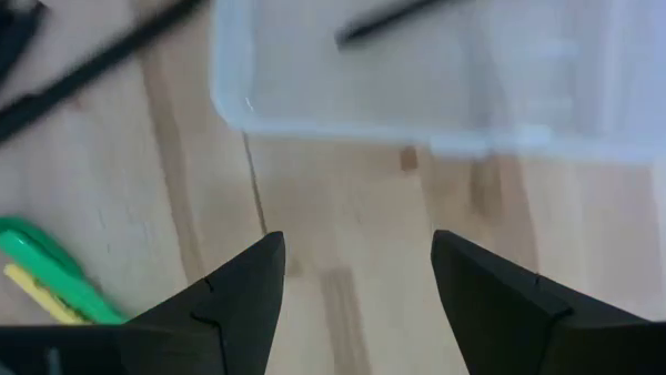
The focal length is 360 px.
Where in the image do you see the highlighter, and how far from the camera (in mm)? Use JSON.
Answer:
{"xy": [34, 263], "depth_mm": 174}

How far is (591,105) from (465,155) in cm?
7.5

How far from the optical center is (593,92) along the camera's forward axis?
0.637ft

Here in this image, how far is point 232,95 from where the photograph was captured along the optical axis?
7.14 inches

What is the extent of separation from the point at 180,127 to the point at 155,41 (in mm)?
43

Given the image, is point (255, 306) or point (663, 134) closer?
point (255, 306)

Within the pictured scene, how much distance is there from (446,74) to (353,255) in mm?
107

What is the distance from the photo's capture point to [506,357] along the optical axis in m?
0.074

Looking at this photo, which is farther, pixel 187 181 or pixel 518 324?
pixel 187 181

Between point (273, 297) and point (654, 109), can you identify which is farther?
point (654, 109)

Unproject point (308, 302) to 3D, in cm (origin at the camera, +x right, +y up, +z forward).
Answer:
(-1.3, -6.2, 19.4)

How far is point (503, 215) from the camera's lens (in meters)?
0.198

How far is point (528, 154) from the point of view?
0.195m

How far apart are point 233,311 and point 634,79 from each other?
238 millimetres

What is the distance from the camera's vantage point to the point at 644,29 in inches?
7.57

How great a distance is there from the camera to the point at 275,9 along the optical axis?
0.587ft

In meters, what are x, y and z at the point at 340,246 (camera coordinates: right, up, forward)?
(0.004, -0.032, 0.192)

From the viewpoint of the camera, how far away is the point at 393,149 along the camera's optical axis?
190 mm
